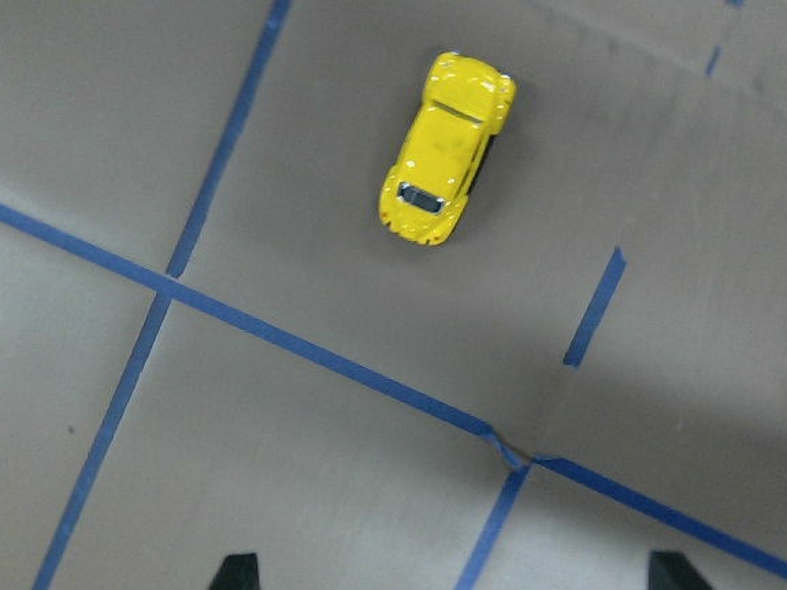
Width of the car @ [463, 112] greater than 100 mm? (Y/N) N
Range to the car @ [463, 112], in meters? 0.352 m
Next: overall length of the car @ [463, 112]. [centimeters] 10.6 cm
